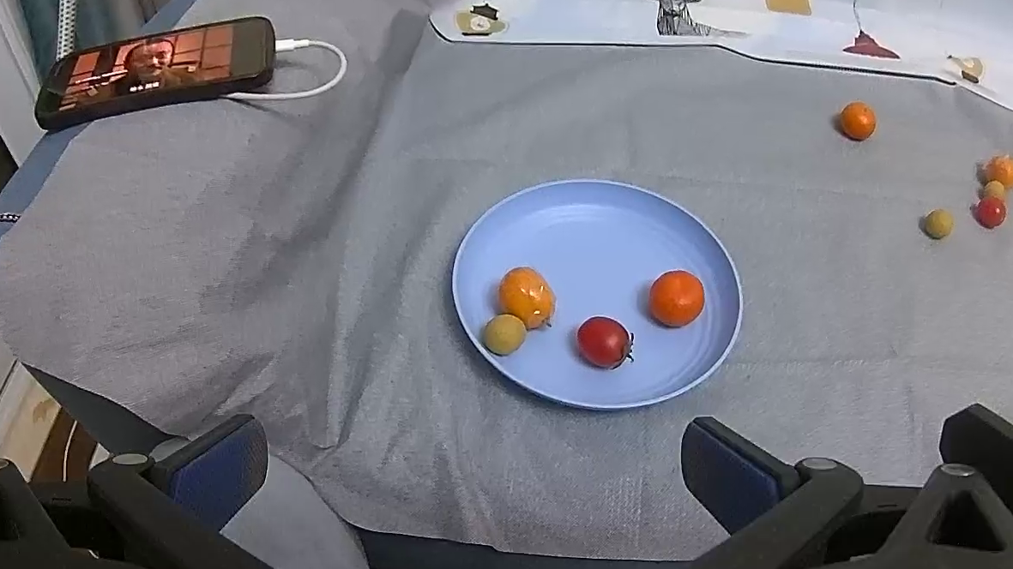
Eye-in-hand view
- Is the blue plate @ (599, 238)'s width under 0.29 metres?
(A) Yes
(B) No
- A
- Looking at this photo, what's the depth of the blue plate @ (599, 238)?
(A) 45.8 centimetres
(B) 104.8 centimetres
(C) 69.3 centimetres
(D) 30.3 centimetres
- A
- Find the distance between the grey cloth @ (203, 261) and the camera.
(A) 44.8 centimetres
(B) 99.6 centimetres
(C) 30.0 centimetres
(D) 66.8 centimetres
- C
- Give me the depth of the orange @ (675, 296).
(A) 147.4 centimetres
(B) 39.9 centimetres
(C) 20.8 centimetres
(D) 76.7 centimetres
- B
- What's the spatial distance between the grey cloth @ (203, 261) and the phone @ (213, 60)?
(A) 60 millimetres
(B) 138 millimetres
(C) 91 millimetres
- B
